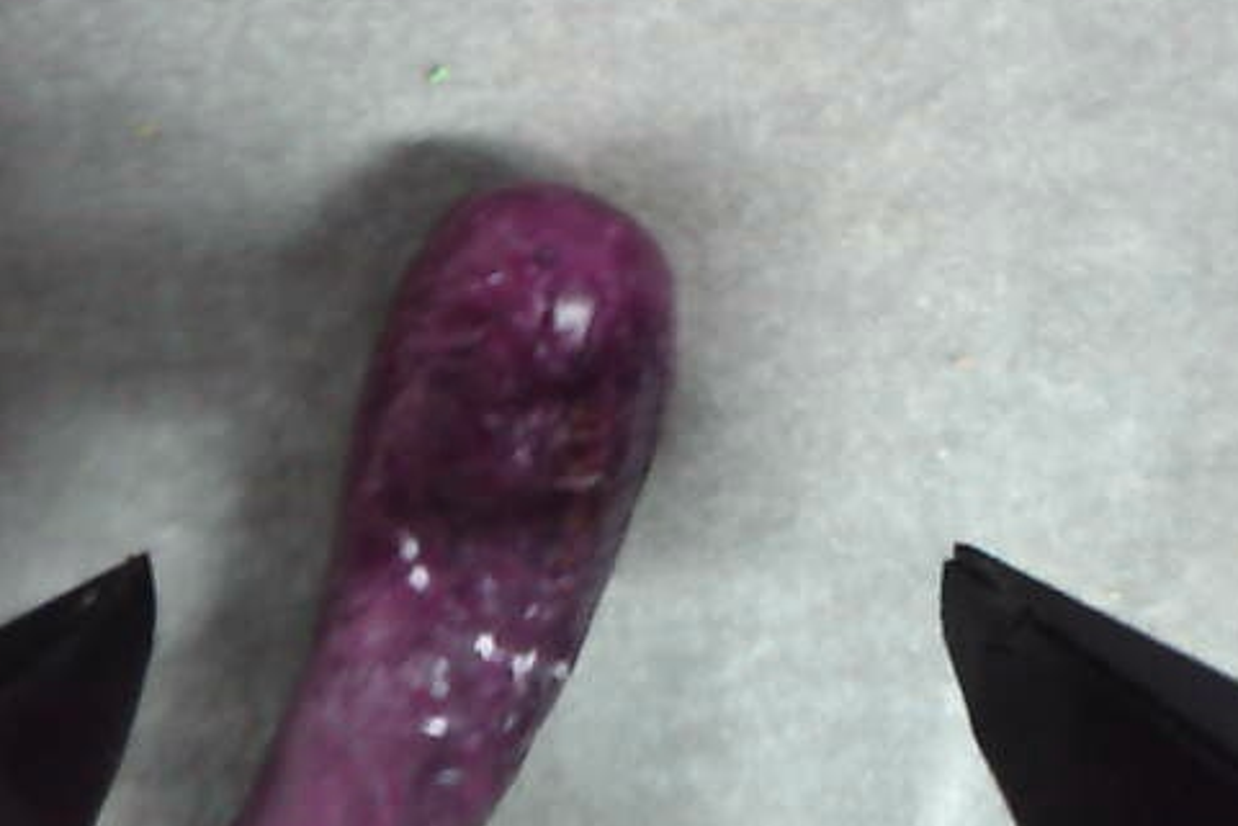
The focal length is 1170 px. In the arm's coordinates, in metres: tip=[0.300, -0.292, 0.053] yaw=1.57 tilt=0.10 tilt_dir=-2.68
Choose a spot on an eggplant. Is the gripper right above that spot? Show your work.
Eggplant: pixel (482, 585)
Spot straight below the gripper: (556, 543)
Offset right in the image ≈ -0.009 m
Offset up in the image ≈ -0.006 m
Image right, in the arm's axes = (cos(yaw), sin(yaw)) = (cos(1.57), sin(1.57)) = (0.001, 1.000)
Image up, in the arm's axes = (-sin(yaw), cos(yaw)) = (-1.000, 0.001)
Move = offset right × image right + offset up × image up = -0.009 × (0.001, 1.000) + (-0.006) × (-1.000, 0.001) = (0.006, -0.009) m
New position = tip + move = (0.300, -0.292) + (0.006, -0.009) = (0.306, -0.301) m
Length of the move = √(0.006² + (-0.009)²) = 0.011 m
Lined up (within 0.02 m)? 0.011 < 0.02, so yes
